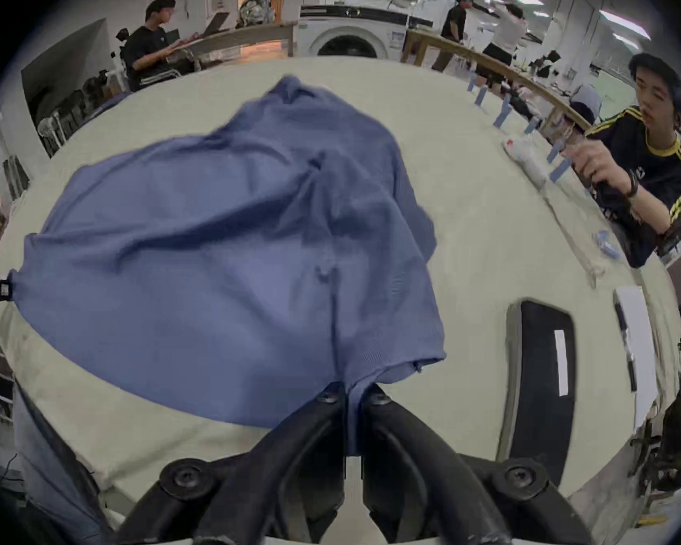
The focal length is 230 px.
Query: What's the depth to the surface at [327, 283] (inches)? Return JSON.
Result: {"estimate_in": 5.7}
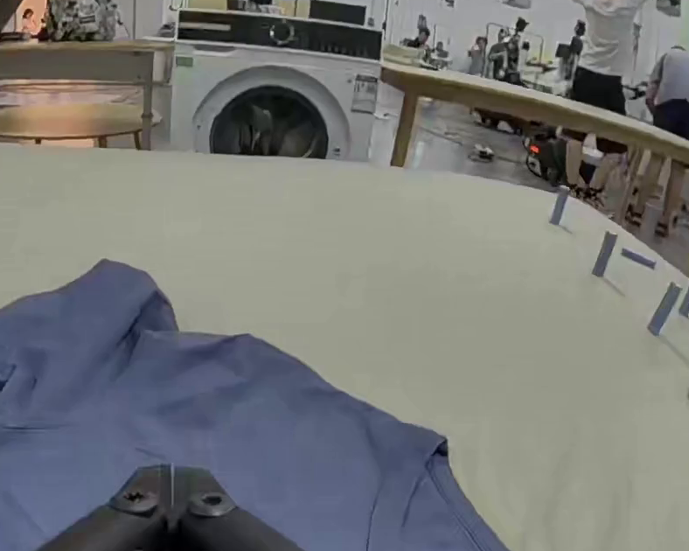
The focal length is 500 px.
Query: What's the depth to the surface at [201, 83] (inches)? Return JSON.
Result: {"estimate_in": 50.3}
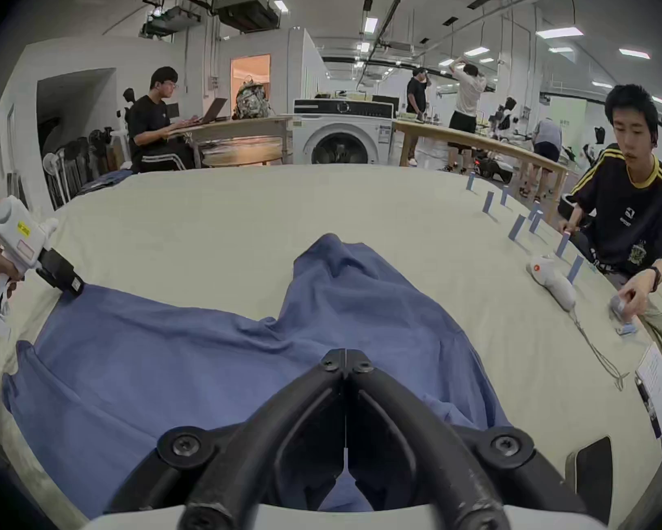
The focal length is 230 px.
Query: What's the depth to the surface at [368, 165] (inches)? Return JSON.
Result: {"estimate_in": 33.5}
